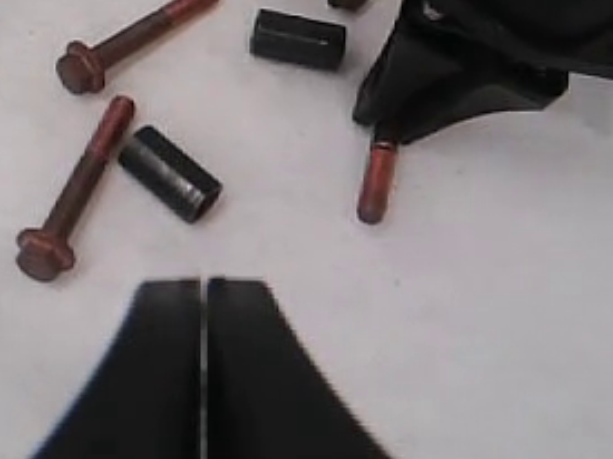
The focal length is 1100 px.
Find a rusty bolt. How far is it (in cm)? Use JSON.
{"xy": [375, 194], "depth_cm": 37.2}
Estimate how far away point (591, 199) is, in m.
0.395
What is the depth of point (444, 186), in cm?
39.1
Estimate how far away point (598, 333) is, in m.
0.367
